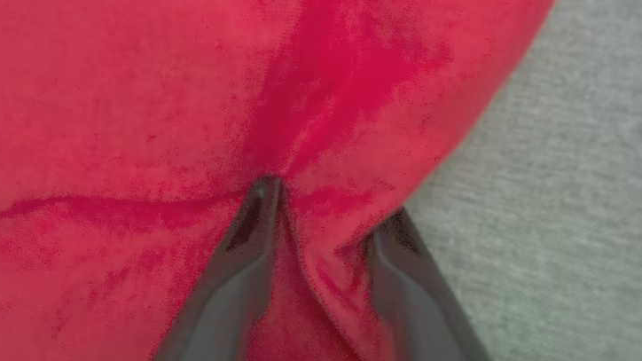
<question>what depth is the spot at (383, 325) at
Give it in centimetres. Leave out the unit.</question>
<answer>8.7</answer>
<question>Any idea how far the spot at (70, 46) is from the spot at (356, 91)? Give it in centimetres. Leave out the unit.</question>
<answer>7.0</answer>
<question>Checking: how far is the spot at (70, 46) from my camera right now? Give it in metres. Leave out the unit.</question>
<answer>0.104</answer>
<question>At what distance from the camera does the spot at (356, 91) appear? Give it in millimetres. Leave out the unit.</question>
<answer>92</answer>
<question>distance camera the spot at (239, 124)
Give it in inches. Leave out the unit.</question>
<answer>3.8</answer>
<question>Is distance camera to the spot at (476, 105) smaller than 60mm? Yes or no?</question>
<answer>No.</answer>
